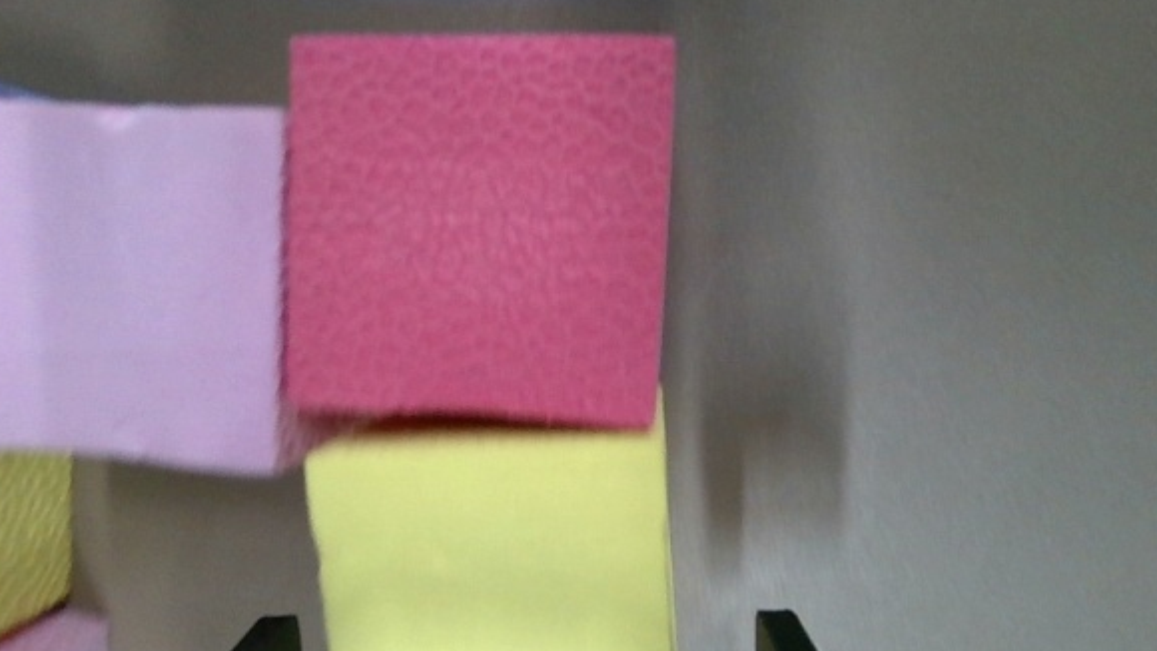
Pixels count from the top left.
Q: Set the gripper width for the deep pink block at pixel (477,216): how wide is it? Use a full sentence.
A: A grasp on the deep pink block at pixel (477,216) requires a jaw opening of about 0.056 metres.
